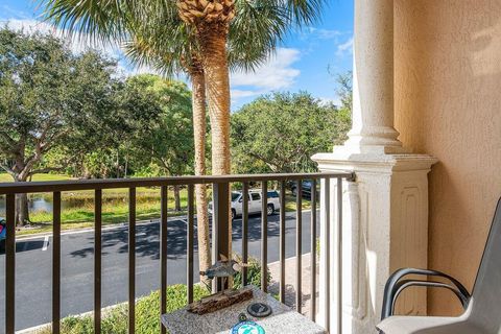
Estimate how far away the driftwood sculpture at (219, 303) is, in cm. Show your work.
Edges: (188, 311), (252, 290)
Actual size ≈ 24.5 cm
Apparent size = √((252 − 188)² + (311 − 290)²) = 67 px
Focal length ≈ 310 px
Distance from the camera = focal length × actual size / apparent size = 310 × 24.5 / 67 = 113.4 cm
